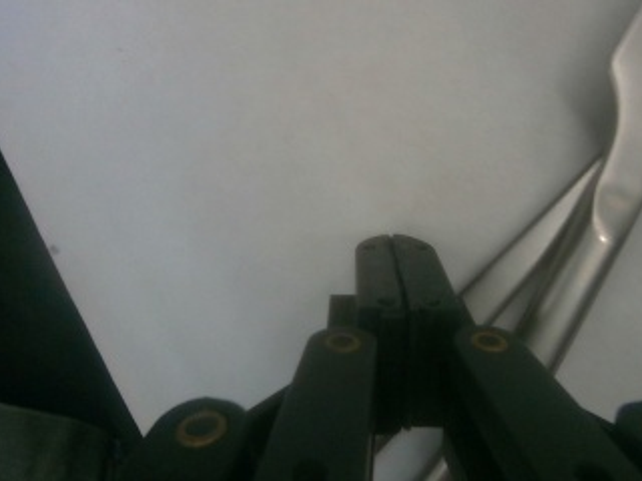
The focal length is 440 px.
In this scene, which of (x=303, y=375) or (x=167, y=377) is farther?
(x=167, y=377)

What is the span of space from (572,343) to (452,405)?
0.159ft

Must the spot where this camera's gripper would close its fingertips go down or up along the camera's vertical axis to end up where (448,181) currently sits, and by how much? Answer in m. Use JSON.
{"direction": "up", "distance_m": 0.022}

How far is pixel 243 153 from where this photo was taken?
0.408 feet

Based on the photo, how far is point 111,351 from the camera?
12.9 cm

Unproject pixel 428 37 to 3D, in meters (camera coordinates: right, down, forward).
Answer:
(0.029, -0.055, 0.115)

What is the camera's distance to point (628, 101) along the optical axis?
9.9 cm

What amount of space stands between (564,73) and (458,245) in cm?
5.1

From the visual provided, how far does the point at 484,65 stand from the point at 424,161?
0.097 ft

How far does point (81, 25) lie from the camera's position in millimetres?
144

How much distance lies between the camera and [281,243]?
4.68 inches

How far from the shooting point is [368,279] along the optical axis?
81 mm

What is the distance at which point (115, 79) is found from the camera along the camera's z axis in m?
0.138

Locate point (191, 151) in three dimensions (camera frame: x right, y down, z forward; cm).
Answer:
(-3.7, -2.6, 12.9)

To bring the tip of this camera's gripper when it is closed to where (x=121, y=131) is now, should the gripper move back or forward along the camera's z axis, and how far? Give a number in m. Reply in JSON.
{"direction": "forward", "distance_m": 0.024}

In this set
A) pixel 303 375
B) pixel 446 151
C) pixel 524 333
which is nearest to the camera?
pixel 303 375

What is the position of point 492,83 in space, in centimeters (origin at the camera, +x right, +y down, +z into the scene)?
(4.4, -4.1, 10.9)

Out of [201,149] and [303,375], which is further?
[201,149]

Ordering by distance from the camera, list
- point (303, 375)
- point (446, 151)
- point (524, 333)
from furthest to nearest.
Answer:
point (446, 151)
point (524, 333)
point (303, 375)

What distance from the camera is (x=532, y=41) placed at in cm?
10.8

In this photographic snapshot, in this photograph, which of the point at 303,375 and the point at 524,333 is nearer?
the point at 303,375

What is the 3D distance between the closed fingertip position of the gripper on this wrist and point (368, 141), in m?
0.034

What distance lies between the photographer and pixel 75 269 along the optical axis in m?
0.134

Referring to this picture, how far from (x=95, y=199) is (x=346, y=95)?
0.265 feet

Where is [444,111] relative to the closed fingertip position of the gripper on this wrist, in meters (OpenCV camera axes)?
(0.015, -0.040, 0.000)

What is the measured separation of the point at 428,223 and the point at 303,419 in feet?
0.225
